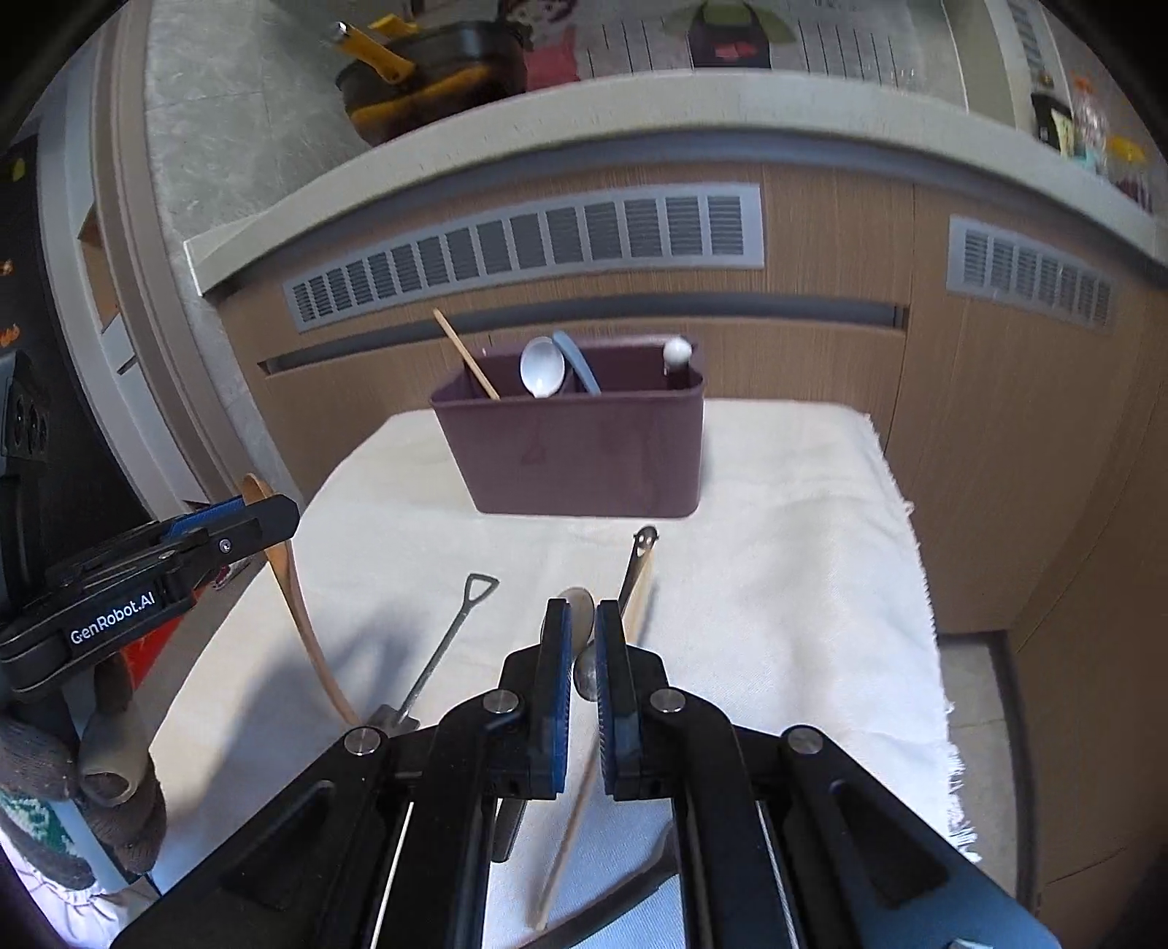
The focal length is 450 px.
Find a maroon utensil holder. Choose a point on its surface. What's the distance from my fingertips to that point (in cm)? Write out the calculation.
Where the fingertips would meet: pixel (585, 619), depth ≈ 12.9 cm
Maroon utensil holder: pixel (618, 452), depth ≈ 29.4 cm
Ahead = object depth − fingertip depth = 29.4 − 12.9 = 16.5 cm
Right of the fingertips ≈ 2.3 cm
Down from the fingertips ≈ -6.4 cm
Total distance = √(ahead² + right² + down²) = √(16.5² + 2.3² + (-6.4)²) = 17.8 cm
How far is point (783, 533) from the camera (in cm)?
28.7
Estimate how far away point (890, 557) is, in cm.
24.7
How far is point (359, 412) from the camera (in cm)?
59.0
